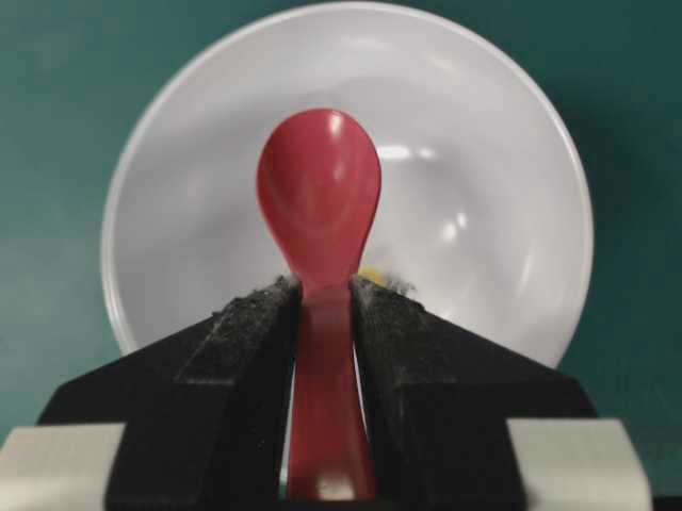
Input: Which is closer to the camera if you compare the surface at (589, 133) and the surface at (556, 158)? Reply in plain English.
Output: The surface at (556, 158), it seems.
